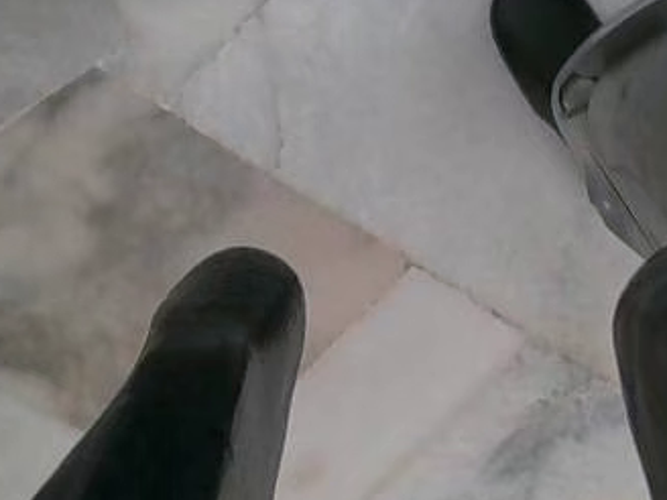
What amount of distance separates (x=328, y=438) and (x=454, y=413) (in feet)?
0.348

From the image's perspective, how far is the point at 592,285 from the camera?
60.4 cm

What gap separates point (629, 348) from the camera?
0.094 metres

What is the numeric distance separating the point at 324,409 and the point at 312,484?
0.240ft

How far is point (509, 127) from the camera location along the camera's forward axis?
581mm

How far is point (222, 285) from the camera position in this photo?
91 mm

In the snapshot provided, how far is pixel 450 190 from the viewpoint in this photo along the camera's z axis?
0.599m

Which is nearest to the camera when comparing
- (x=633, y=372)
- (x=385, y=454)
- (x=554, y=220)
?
(x=633, y=372)

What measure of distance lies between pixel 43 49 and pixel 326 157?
0.217 meters

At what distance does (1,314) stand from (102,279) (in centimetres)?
9.5

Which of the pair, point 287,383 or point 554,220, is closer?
point 287,383

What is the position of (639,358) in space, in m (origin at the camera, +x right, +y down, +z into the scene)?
(0.035, 0.012, 0.089)

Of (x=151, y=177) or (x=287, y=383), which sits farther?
(x=151, y=177)

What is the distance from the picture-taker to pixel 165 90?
603mm

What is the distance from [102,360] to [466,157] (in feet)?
1.104

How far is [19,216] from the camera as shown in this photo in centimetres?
64.9

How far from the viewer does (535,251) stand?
0.603 meters

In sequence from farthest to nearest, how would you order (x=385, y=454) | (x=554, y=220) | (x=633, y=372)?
(x=385, y=454)
(x=554, y=220)
(x=633, y=372)

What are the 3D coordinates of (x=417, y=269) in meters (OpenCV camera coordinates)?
(0.066, 0.015, 0.619)

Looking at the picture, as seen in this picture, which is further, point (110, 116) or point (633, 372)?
point (110, 116)

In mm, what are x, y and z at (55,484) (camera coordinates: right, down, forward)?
(-21, 18, 64)

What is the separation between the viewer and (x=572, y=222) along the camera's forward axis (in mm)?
593

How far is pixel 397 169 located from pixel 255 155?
105mm
